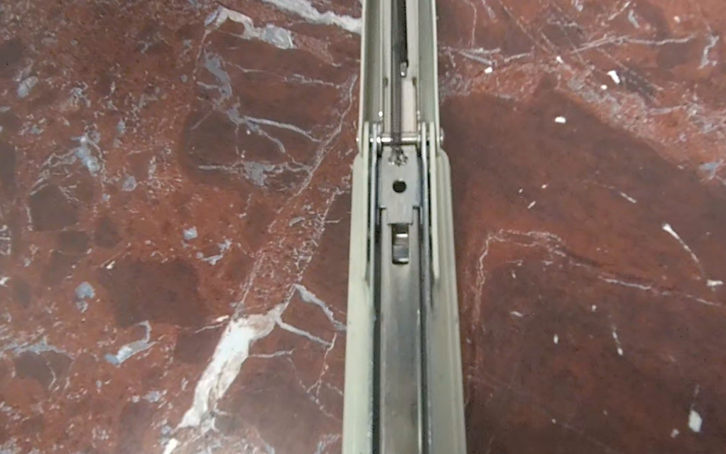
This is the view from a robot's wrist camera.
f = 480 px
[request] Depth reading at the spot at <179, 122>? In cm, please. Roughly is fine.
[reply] 18 cm
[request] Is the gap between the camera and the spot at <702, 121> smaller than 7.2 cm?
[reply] no
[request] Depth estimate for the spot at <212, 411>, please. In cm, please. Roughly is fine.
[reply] 15 cm
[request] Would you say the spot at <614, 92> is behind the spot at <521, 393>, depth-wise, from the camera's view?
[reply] yes
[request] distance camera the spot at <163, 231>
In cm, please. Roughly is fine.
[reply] 17 cm
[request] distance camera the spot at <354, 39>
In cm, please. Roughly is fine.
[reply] 18 cm
